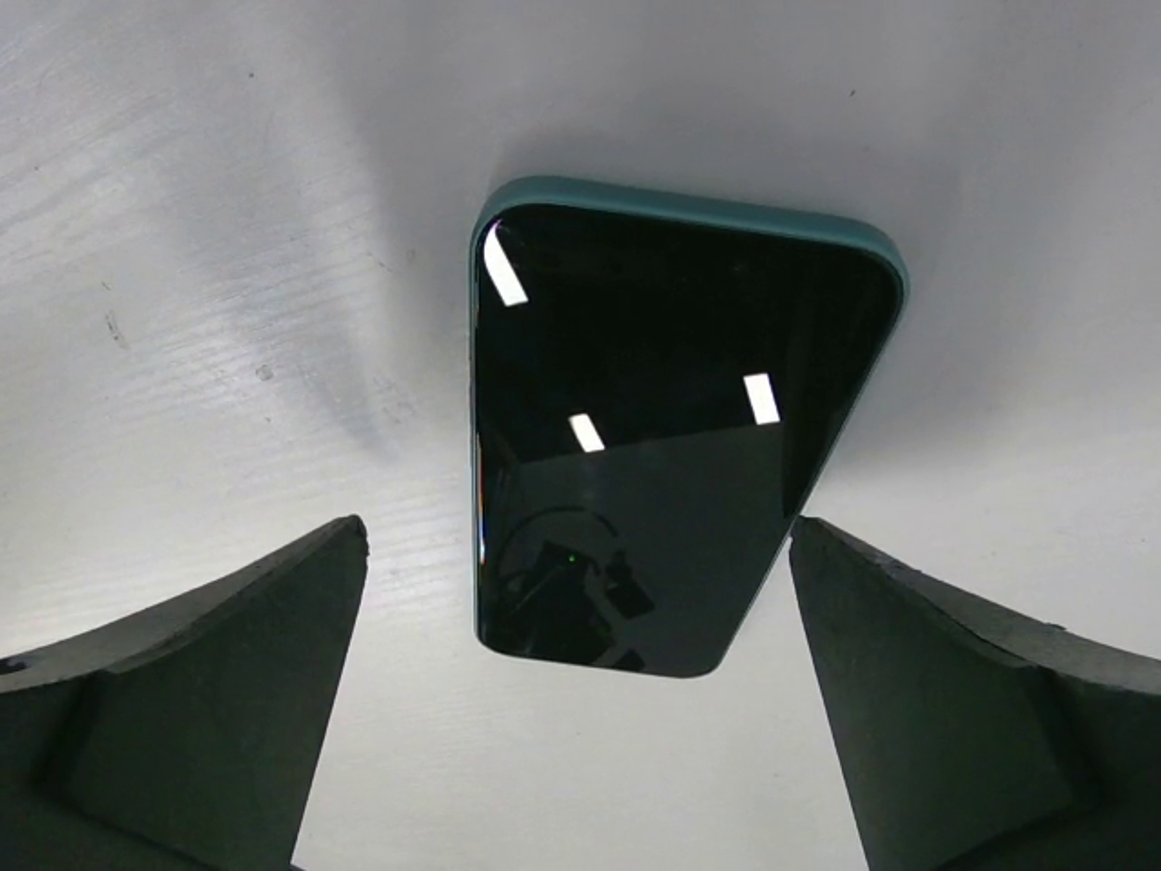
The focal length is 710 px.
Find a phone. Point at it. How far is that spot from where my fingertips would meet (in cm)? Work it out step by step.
Where the fingertips would meet: at (576, 529), depth ≈ 14.9 cm
Phone: at (675, 349), depth ≈ 12.6 cm
Ahead = object depth - fingertip depth = 12.6 - 14.9 = -2.3 cm
Right of the fingertips ≈ 1.8 cm
Down from the fingertips ≈ -3.4 cm
Distance = √(ahead² + right² + down²) = √((-2.3)² + 1.8² + (-3.4)²) = 4.5 cm
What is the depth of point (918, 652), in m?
0.091
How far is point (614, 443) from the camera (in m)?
0.145
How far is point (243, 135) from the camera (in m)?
0.114
